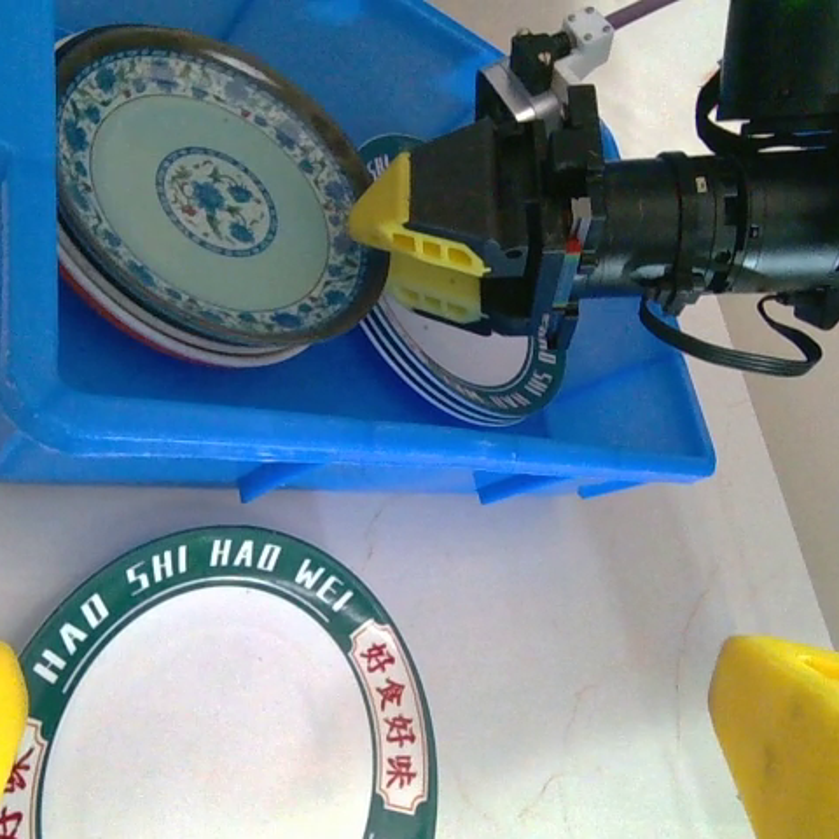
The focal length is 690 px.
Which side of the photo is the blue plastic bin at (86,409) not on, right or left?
right
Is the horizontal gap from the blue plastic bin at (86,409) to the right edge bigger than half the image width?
yes
